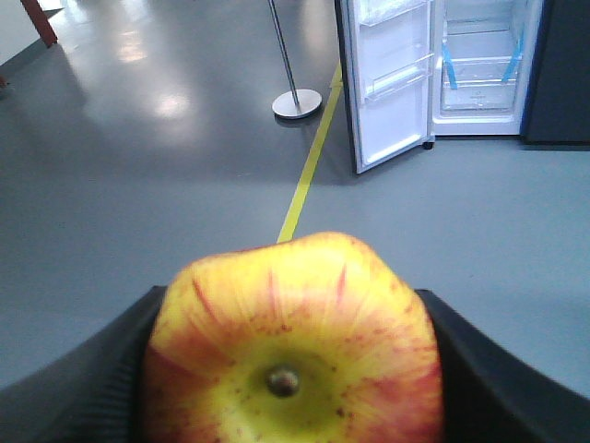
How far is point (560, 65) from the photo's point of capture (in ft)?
5.373

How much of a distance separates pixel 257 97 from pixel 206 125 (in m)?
0.357

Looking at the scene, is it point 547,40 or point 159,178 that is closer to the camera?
point 547,40

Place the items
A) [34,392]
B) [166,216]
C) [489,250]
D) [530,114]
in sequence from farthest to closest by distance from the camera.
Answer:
1. [166,216]
2. [530,114]
3. [489,250]
4. [34,392]

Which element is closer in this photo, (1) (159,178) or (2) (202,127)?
(1) (159,178)

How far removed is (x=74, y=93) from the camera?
3.161 m

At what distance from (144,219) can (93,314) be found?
492 mm

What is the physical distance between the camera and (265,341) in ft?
0.299

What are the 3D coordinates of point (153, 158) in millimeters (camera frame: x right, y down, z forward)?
(-730, -256, 2375)

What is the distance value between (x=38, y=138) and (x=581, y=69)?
2.792 meters

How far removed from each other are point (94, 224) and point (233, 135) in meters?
0.815

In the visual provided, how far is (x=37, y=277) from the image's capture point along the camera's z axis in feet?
6.093

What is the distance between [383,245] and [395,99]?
1.856ft

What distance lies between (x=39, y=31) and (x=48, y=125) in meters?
1.380

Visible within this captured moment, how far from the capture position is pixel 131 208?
209.4cm

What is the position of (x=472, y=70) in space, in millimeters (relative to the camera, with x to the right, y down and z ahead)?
(720, -552, 1848)

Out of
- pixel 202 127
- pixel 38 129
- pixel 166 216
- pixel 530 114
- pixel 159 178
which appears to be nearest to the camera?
pixel 530 114

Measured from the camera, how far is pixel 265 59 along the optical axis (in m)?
3.030

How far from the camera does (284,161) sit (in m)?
2.141

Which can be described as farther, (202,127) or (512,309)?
(202,127)

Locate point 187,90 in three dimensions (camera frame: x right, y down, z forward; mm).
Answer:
(-674, -739, 2896)

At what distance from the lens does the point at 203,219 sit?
1939mm

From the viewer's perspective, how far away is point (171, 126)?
2.594 meters
